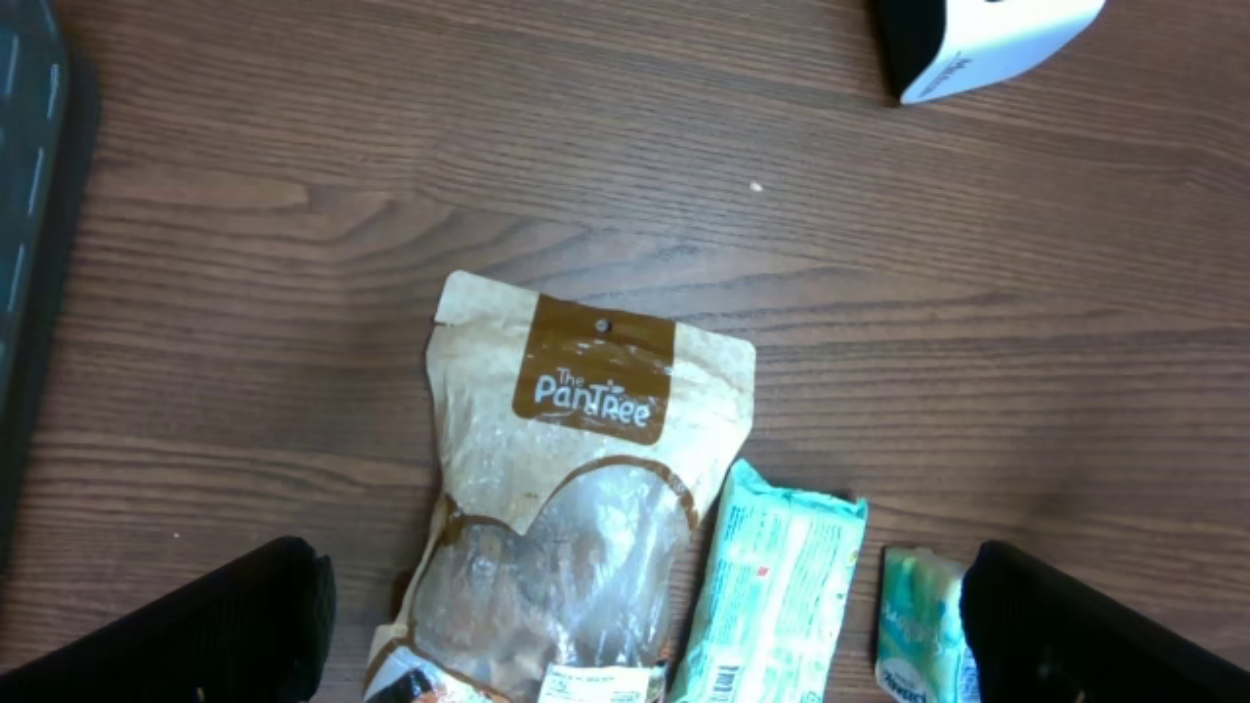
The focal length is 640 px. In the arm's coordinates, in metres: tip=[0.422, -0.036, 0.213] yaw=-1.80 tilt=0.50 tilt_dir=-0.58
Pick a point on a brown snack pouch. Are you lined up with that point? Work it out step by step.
Brown snack pouch: at (584, 487)
Spot straight below the gripper: (546, 433)
Error right in the picture ≈ 0.017 m
Error up in the picture ≈ -0.024 m
Picture right, in the arm's axes = (cos(yaw), sin(yaw)) = (cos(-1.80), sin(-1.80)) = (-0.227, -0.974)
Picture up, in the arm's axes = (-sin(yaw), cos(yaw)) = (0.974, -0.227)
Move = error right · picture right + error up · picture up = 0.017 · (-0.227, -0.974) + (-0.024) · (0.974, -0.227) = (-0.027, -0.011) m
Goal = tip + move = (0.422, -0.036) + (-0.027, -0.011) = (0.395, -0.047) m
Distance to move = √((-0.027)² + (-0.011)²) = 0.029 m
Lined up (within 0.02 m)? 0.029 ≥ 0.02, so no
